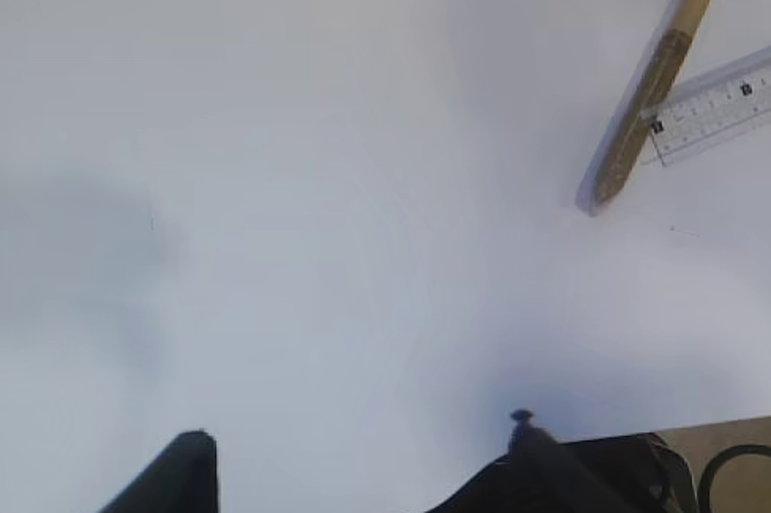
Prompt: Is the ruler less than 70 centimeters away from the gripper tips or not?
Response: Yes.

